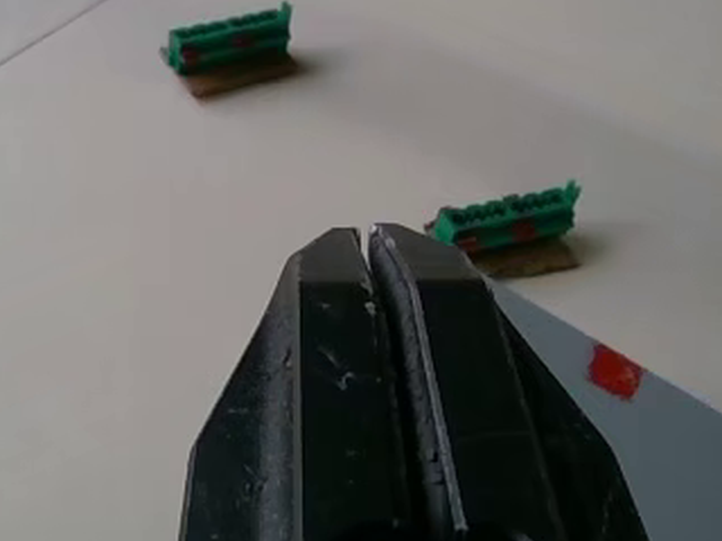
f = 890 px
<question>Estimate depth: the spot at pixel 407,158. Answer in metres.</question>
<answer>around 0.293 metres</answer>
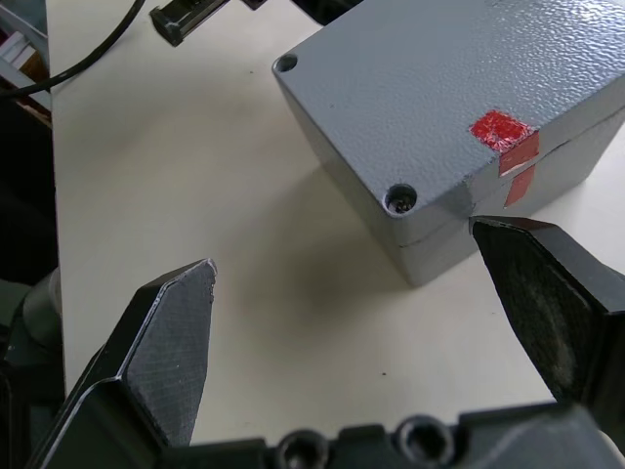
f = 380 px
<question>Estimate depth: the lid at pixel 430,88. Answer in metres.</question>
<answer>around 0.092 metres</answer>
